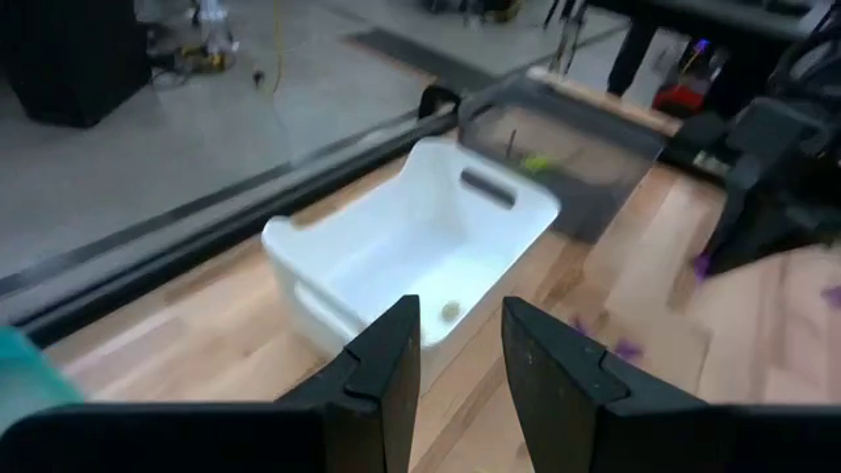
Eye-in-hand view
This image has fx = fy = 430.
**Relative to the gripper's current aim, how far over and up or down is the teal bin @ (36, 389)? I need it in cm.**
22.2 cm left; 10.0 cm down

**By how much, and which way, is the white bin @ (430, 237) off to the side of the gripper? I need it in cm.**
0.6 cm left

**In the direction the gripper is pointing, how far off is the white bin @ (430, 237)? I need it in cm.**
28.2 cm

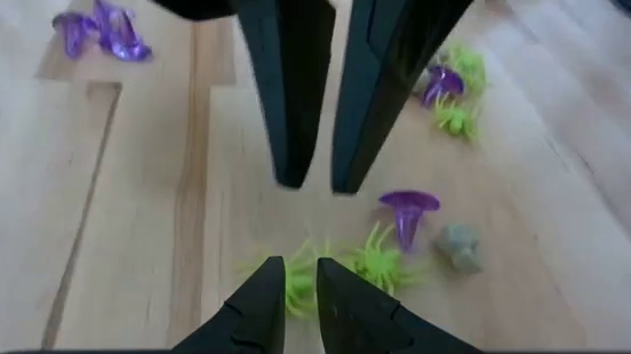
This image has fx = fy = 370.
**Relative to the gripper's current aim, how far over and up or down is the green spider @ (456, 119)? I need it in cm.**
8.4 cm right; 3.5 cm up

**By how much, and which way, is the thin purple trinket @ (410, 201) off to the side of the gripper? I need it in cm.**
4.6 cm right

**In the direction the gripper is pointing, how far off is the green spider @ (456, 119)? I need it in cm.**
9.3 cm

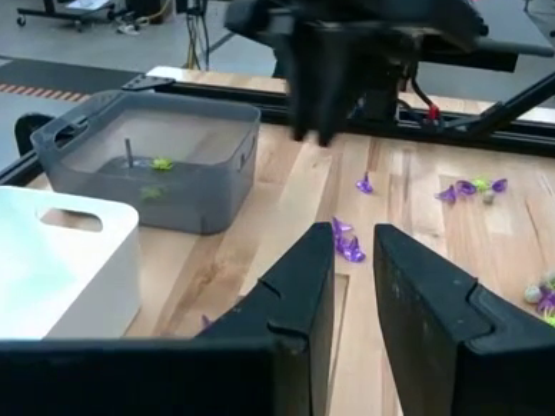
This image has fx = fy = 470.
**By how much, and which way, is the thin purple trinket @ (364, 186) off to the side of the gripper? I need it in cm.**
4.6 cm right

**In the direction the gripper is pointing, how far off is the thin purple trinket @ (364, 186)? I need it in cm.**
39.1 cm

